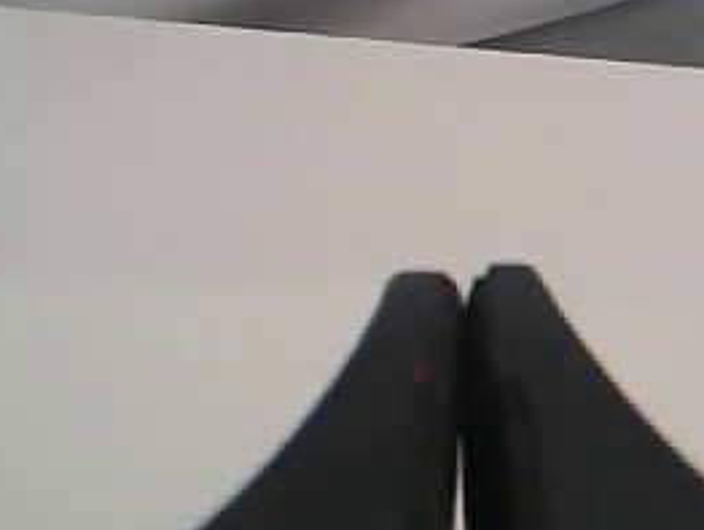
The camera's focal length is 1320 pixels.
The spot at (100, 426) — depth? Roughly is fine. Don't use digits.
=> Forty-five centimetres
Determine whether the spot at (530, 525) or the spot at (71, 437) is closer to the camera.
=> The spot at (530, 525)
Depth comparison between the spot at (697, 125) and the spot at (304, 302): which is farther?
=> The spot at (697, 125)
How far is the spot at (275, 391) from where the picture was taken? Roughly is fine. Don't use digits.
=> Forty-six centimetres
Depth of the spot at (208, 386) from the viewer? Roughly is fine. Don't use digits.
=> Forty-six centimetres
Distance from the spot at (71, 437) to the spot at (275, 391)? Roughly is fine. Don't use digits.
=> Seven centimetres
